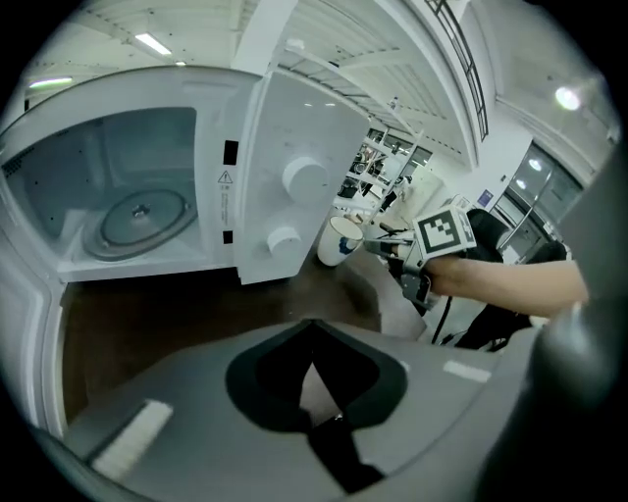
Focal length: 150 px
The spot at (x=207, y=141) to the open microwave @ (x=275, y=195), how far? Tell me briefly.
The distance is about 3.0 inches.
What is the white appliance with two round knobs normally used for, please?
Heating food and drinks.
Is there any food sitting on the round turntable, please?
No, the turntable is empty.
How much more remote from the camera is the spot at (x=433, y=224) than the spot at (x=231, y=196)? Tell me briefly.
Approximately 1.5 inches.
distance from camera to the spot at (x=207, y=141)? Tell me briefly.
Close to 3.6 inches.
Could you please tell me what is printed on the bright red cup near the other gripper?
The cup is white, with a blue design.
